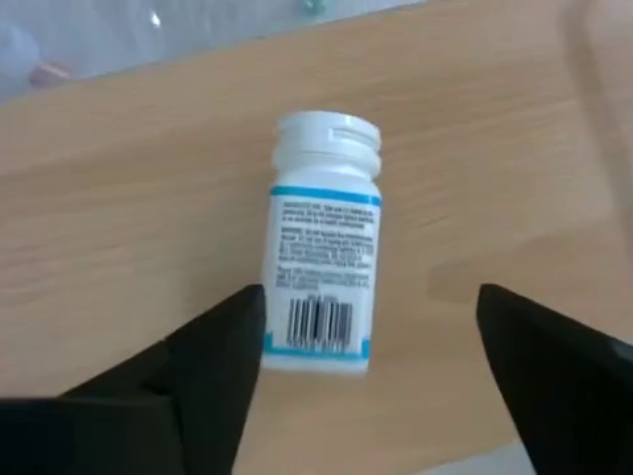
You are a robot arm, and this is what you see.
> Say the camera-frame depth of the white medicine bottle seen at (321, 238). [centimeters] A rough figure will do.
12cm.
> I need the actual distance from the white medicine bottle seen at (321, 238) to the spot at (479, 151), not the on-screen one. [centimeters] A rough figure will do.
Roughly 10cm.
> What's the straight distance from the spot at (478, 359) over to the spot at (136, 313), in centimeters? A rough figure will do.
14cm or so.
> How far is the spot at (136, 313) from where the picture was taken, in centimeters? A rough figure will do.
That's 18cm.
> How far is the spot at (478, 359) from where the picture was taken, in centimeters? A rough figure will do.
The spot at (478, 359) sits about 17cm away.
